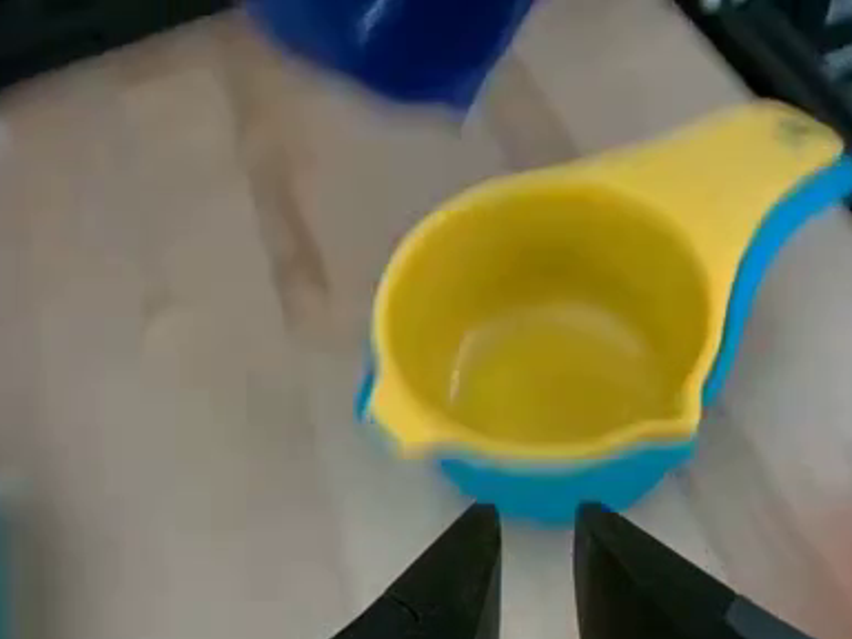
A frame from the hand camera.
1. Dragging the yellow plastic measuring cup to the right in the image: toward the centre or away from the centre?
Away from the centre.
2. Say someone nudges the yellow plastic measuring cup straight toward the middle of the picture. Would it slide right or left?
Left.
